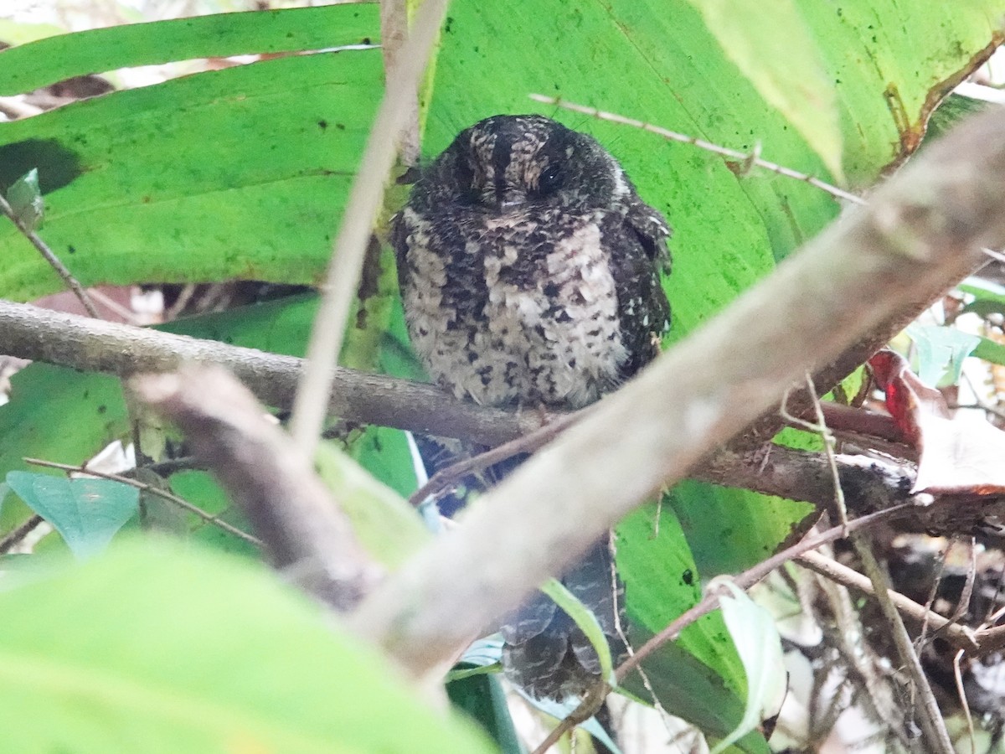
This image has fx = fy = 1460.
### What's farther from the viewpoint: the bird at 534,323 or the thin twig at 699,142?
the bird

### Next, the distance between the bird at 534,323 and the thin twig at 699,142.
Looks like 4.8 in.

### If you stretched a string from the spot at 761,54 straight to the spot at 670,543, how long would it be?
About 13.0 in.

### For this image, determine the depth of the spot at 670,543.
Looks like 23.0 in.

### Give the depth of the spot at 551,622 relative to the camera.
It's about 21.1 in away.

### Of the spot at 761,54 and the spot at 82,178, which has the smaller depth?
Should be the spot at 761,54.

